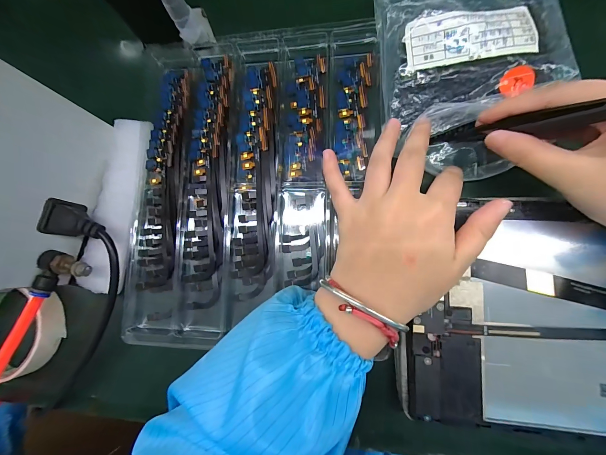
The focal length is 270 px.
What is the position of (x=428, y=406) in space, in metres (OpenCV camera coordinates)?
(0.082, 0.117, 0.178)

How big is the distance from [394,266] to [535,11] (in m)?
0.24

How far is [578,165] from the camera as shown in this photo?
0.490ft

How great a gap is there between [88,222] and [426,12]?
310 millimetres

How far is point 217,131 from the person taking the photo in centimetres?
23.3

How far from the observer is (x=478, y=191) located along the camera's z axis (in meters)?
0.21

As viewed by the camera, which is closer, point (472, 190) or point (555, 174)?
point (555, 174)

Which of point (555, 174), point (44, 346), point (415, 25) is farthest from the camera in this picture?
point (44, 346)

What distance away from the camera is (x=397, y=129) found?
199 millimetres

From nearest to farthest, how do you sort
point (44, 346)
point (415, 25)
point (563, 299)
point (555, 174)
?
point (555, 174), point (563, 299), point (415, 25), point (44, 346)

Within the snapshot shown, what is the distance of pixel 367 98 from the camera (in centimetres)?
23.2

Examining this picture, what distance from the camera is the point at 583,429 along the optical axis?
168mm

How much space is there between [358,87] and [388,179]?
4.06 inches

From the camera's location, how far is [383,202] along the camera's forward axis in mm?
175

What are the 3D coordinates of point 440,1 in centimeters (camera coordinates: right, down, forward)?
(10.5, -17.3, 20.6)

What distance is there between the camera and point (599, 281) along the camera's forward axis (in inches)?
6.94

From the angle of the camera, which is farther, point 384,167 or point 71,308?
point 71,308

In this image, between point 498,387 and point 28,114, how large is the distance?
0.37 meters

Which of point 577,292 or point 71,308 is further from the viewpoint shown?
point 71,308

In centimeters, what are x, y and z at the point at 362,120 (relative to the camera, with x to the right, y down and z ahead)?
(5.1, -9.1, 23.1)

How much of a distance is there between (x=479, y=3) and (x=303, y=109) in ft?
0.50

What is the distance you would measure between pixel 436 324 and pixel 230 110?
0.23 meters

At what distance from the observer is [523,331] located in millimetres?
176
